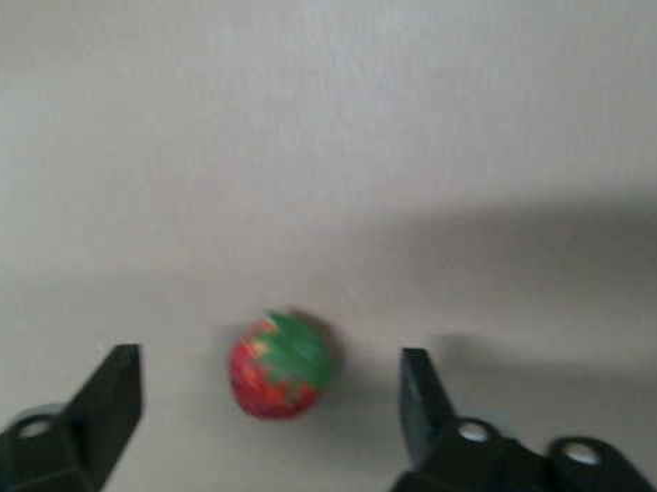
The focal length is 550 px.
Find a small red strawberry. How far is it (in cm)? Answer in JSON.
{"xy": [281, 360], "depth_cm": 17.2}
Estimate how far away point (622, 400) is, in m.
0.157
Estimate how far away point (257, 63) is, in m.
0.183
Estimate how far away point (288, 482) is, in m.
0.190
